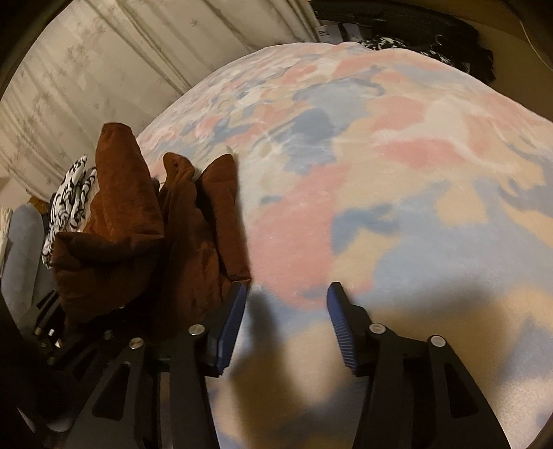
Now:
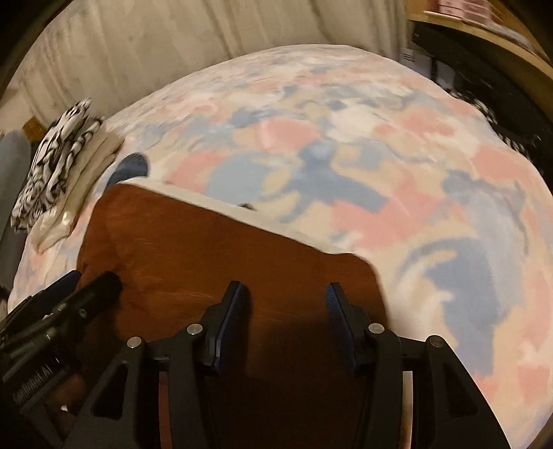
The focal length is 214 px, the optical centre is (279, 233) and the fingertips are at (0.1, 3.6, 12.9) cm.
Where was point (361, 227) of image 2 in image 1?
[237, 141]
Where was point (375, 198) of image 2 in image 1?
[247, 126]
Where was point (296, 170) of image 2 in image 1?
[211, 138]
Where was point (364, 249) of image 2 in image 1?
[235, 150]
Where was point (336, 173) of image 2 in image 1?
[230, 128]
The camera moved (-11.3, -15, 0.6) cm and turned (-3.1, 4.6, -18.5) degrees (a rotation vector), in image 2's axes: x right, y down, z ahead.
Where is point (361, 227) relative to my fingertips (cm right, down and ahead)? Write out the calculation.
In image 1: (237, 141)
Lens distortion: too large to triangulate
Estimated depth ≈ 21.5 cm
Right of the camera ≈ 8.7 cm
Down from the camera ≈ -0.6 cm
Offset = (right, down, depth) - fingertips = (8.7, -0.6, 21.5) - (0.1, 3.6, 12.9) = (8.6, -4.2, 8.6) cm
Would the fingertips close on that exact spot? no
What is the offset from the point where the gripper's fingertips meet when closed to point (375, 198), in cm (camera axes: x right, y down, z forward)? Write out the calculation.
In image 1: (247, 126)
Lens distortion: too large to triangulate
Estimated depth ≈ 23.7 cm
Right of the camera ≈ 11.6 cm
Down from the camera ≈ -4.2 cm
Offset = (right, down, depth) - fingertips = (11.6, -4.2, 23.7) - (0.1, 3.6, 12.9) = (11.5, -7.8, 10.8) cm
Would the fingertips close on that exact spot? no
